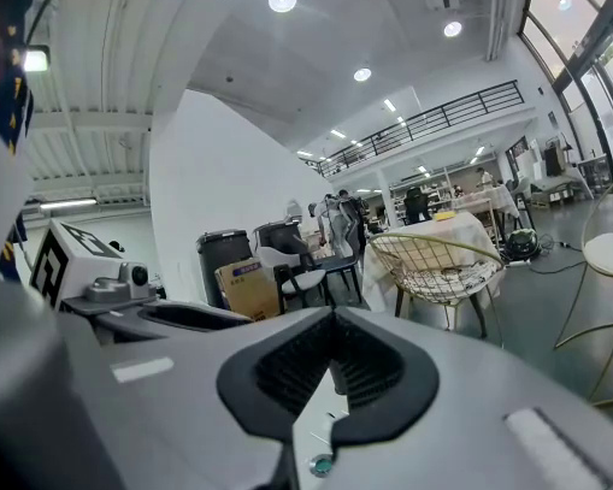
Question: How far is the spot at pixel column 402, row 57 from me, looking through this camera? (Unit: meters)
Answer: 2.919 m

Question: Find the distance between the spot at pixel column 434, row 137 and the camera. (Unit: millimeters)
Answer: 3795 mm

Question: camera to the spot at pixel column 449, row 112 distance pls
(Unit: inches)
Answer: 134.8 in

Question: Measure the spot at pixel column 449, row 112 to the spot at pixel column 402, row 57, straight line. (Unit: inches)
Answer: 85.6 in

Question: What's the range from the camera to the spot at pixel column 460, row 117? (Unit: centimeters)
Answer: 311.5 cm

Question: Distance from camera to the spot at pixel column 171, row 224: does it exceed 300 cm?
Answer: no

